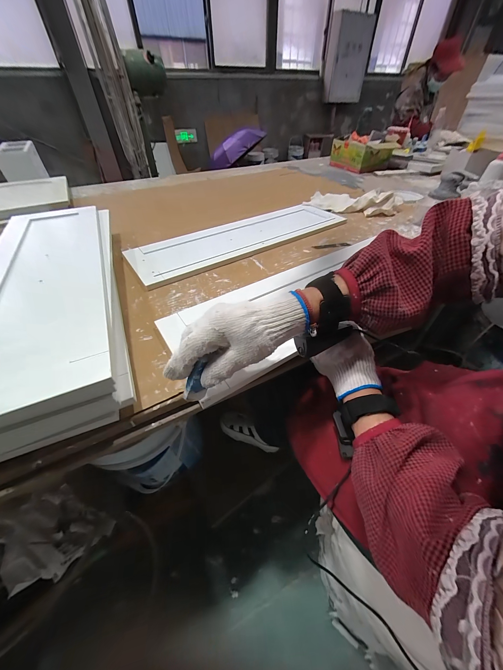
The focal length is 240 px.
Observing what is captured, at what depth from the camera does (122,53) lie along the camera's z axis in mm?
898

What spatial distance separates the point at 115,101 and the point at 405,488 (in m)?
1.855

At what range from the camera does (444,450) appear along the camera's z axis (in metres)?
0.240

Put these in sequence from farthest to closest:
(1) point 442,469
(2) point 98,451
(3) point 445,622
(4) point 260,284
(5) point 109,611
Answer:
(5) point 109,611, (4) point 260,284, (2) point 98,451, (1) point 442,469, (3) point 445,622

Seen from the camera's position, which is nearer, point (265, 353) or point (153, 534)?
point (265, 353)

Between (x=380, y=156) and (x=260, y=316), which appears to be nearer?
(x=260, y=316)

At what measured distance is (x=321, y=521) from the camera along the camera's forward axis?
1.786 feet

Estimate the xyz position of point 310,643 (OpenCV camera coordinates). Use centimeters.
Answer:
(17.1, 89.5, 70.3)

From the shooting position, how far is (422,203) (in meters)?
0.706

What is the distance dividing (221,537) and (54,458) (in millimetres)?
783

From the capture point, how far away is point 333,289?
25.1cm

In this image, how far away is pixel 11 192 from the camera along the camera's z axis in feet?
3.052

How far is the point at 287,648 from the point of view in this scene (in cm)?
69.9

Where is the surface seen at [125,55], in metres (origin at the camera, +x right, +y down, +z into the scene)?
(-0.480, -1.063, 0.924)

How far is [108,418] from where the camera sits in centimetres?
28.4

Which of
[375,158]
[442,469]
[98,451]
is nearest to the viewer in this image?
[442,469]

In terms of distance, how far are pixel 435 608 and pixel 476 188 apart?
39.55 inches

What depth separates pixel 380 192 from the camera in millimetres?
773

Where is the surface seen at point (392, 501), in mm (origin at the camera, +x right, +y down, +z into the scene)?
(123, 145, 211)

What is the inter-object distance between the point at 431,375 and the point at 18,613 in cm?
113.9

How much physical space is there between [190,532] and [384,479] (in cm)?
86.6

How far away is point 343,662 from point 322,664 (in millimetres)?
60

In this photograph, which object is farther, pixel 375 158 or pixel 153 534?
pixel 375 158
